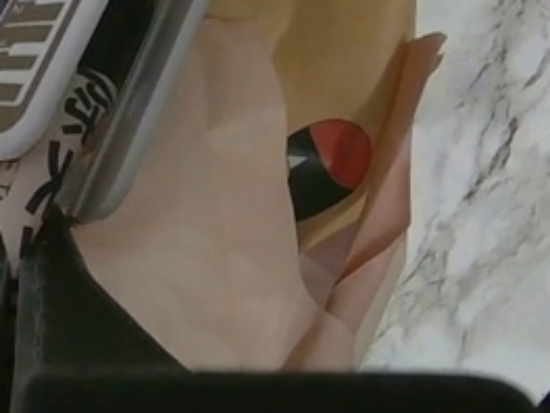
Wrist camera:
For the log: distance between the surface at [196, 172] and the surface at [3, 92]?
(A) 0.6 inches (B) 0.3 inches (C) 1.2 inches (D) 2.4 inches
(D)
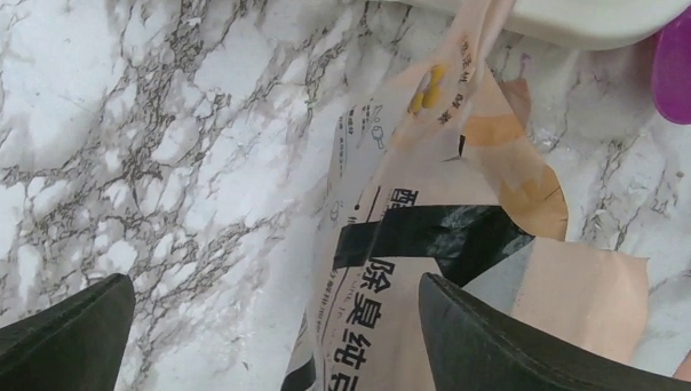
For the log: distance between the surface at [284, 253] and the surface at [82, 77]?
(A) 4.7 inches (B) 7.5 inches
(B)
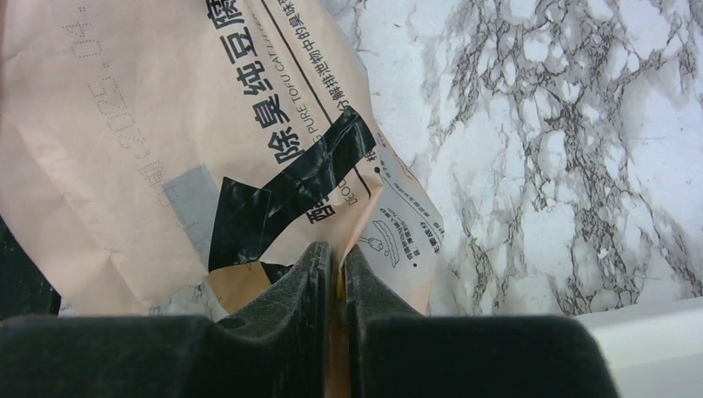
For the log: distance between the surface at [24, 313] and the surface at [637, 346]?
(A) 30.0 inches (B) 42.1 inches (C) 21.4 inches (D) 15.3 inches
(D)
